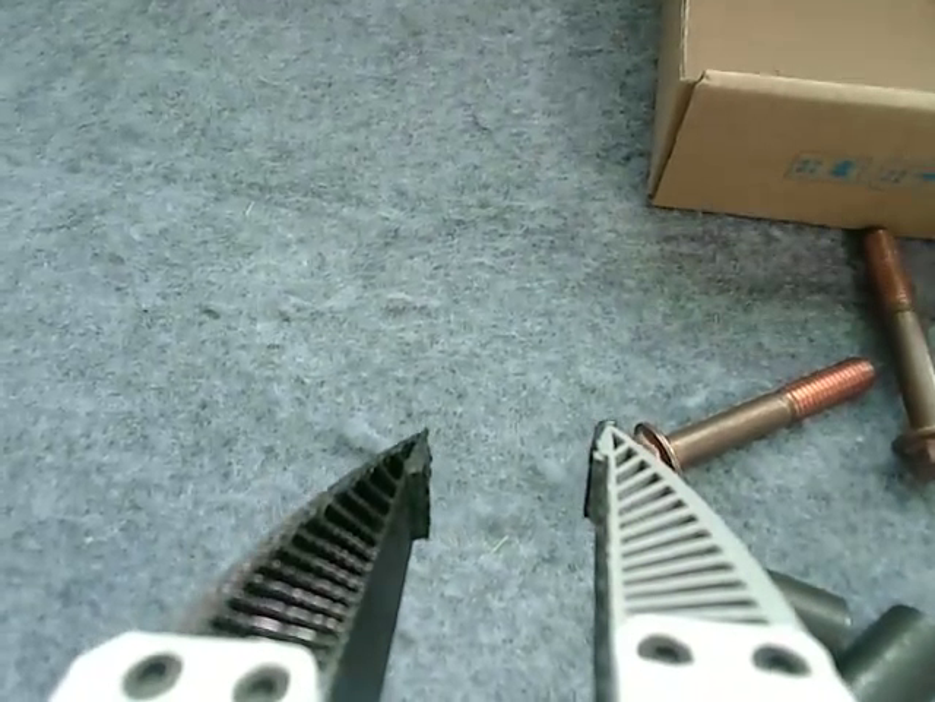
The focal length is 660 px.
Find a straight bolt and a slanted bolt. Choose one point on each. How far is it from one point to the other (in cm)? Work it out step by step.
Straight bolt: at (913, 359), depth: about 17.8 cm
Slanted bolt: at (758, 413), depth: about 17.4 cm
Gap across the image: about 4.5 cm
Depth gap = 17.8 - 17.4 = 0.4 cm
Straight-line distance = sqrt(gap across the image^2 + depth gap^2) = sqrt(4.5^2 + 0.4^2) = 4.5 cm
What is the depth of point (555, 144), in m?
0.226
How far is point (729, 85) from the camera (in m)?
0.160
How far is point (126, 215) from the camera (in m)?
0.227
